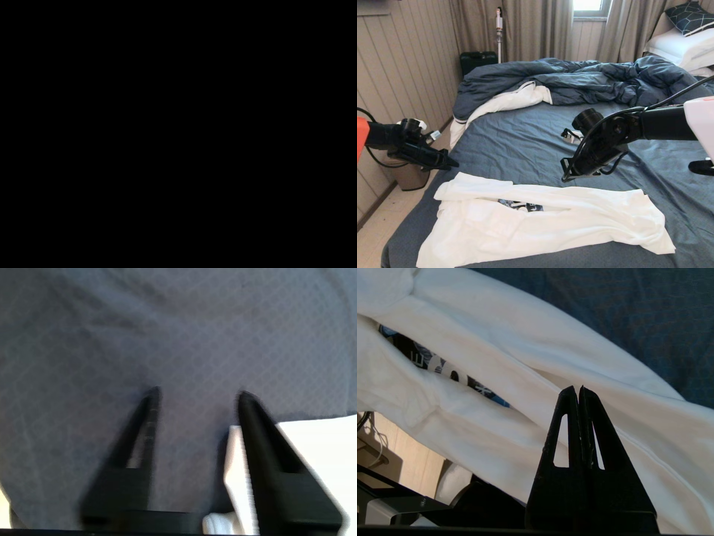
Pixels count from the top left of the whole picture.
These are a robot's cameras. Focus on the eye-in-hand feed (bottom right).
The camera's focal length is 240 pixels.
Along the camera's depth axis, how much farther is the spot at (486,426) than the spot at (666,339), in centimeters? 4.3 centimetres more distance.
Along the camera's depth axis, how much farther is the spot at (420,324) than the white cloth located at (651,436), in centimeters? 3.1 centimetres more distance.
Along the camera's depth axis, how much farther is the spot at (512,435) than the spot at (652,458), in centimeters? 4.0 centimetres more distance.
